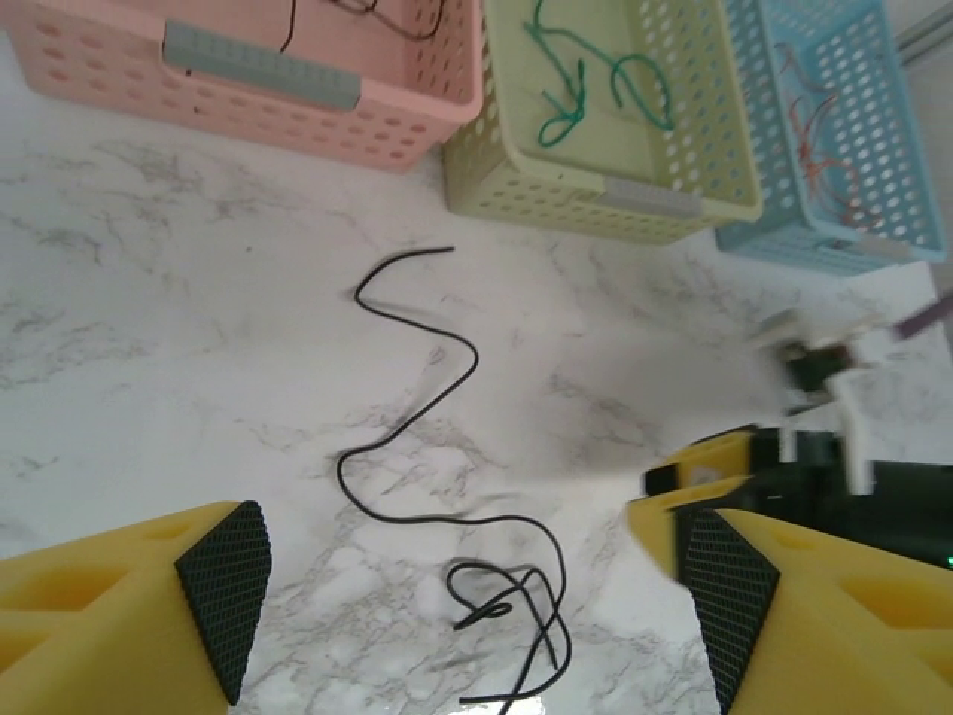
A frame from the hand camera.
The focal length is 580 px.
Q: If the hand sits mid-frame, which side of it, left or right, has less room to spare because of the green basket at (x=666, y=192)?
A: Right
Q: In which direction, right or left, would the green basket at (x=666, y=192) travel across the frame if it were brought toward the middle?
A: Left
Q: After a horizontal flip of this frame, like a selfie preview, where would the pink basket at (x=84, y=51) appear: left or right?
A: Right
Q: If an object at the centre and the pink basket at (x=84, y=51) were listed from right to left, would the pink basket at (x=84, y=51) be listed before or after the centre object?
A: After
